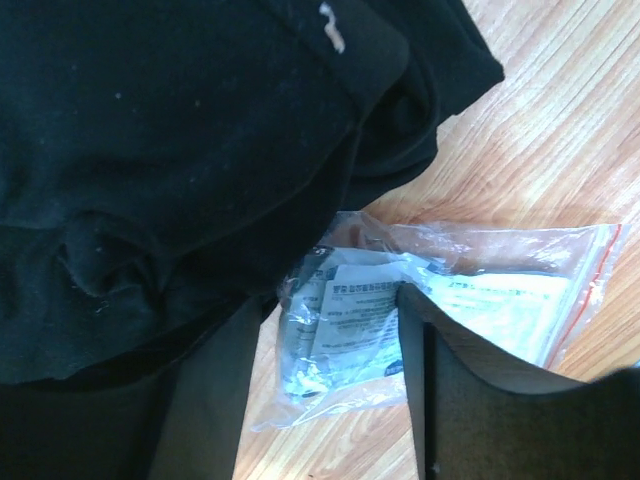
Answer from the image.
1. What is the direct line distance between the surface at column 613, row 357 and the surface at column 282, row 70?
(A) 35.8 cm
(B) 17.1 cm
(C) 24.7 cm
B
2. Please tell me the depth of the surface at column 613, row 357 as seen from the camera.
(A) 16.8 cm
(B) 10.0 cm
A
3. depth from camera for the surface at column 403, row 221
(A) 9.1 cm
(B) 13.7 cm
B
